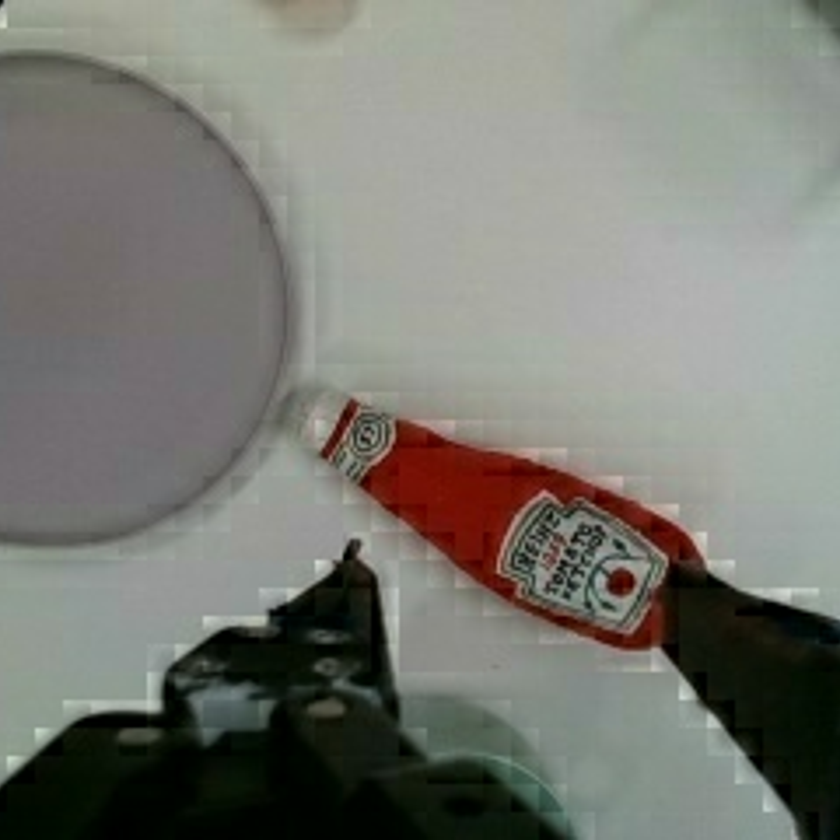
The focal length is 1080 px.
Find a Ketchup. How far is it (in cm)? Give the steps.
Position in the image: (554, 544)
Endpoints: (463, 566), (509, 456)
Size in the image = √((509 − 463)² + (566 − 456)²) = 119 px
Physical size ≈ 5.9 cm
Distance from the camera = focal length × physical size / size in the image = 1080 × 5.9 / 119 = 53.5 cm
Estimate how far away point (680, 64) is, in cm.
57.6
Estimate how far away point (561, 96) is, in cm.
57.1
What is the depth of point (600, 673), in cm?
56.7
